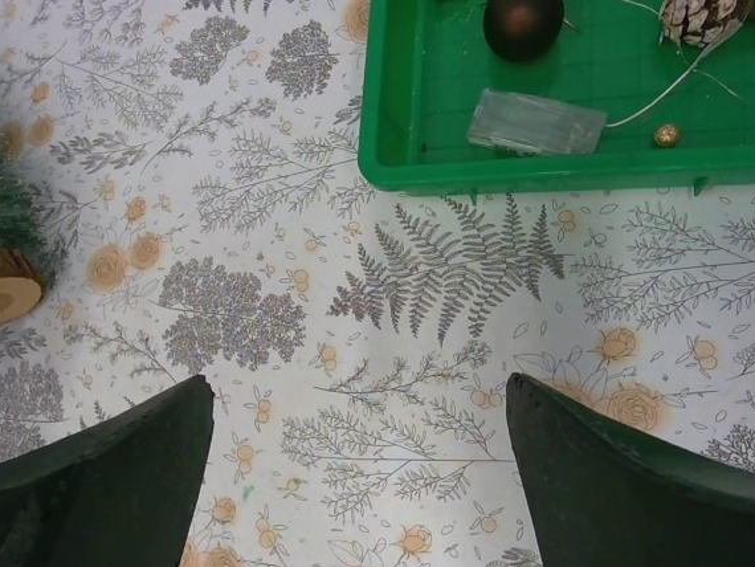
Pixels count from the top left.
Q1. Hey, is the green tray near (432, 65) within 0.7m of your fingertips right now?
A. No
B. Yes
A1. B

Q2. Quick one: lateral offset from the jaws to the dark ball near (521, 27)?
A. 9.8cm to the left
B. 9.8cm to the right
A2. B

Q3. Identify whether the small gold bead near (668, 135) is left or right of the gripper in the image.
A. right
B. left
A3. A

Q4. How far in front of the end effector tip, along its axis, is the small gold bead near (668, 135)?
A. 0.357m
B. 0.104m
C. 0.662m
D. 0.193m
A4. D

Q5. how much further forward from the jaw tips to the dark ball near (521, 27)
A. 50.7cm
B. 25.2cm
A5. B

